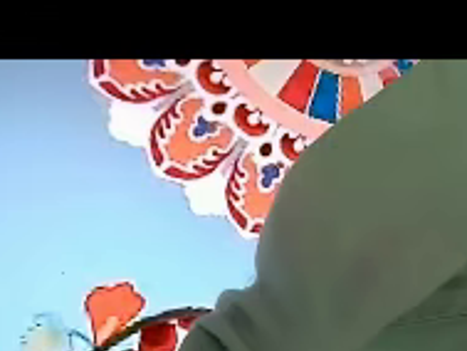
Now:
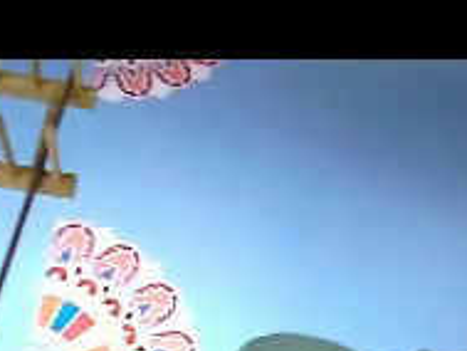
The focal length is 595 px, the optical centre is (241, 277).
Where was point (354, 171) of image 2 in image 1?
out of view
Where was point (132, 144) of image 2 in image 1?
out of view
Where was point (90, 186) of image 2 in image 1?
out of view
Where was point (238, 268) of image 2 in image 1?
[78, 151]
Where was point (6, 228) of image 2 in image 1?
out of view
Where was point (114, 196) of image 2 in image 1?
out of view
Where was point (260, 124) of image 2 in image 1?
out of view
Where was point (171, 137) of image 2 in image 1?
out of view
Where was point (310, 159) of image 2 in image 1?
out of view
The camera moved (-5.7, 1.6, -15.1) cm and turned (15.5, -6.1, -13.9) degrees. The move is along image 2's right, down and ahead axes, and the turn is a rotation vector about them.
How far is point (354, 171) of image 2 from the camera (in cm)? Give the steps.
Match in image 1: out of view, so can't triangulate
Depth: about 65.5 cm
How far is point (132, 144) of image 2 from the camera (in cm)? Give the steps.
Match in image 1: out of view, so can't triangulate
Depth: about 61.5 cm
